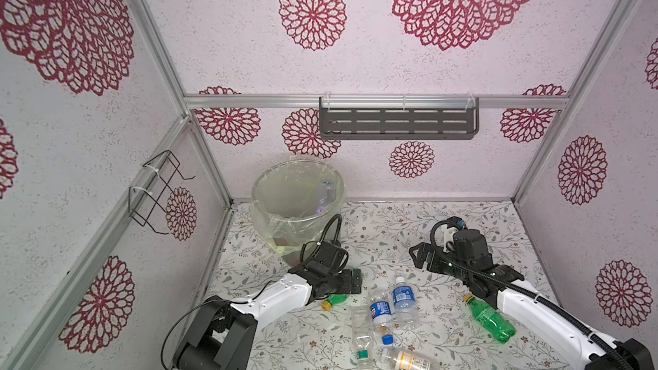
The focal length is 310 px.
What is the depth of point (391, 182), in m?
1.230
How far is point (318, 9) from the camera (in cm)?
77.5
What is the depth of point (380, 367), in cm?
83.0
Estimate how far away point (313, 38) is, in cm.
82.8
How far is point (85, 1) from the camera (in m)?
0.625
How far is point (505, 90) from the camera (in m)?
0.943
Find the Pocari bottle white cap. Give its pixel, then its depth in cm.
(404, 314), 93.4 cm
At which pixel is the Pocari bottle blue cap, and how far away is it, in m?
(379, 306), 0.881 m
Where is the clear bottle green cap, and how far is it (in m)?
(362, 314), 0.882 m
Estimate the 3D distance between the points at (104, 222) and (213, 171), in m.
0.505
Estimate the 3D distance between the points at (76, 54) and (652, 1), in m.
1.257
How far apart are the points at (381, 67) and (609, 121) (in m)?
0.640
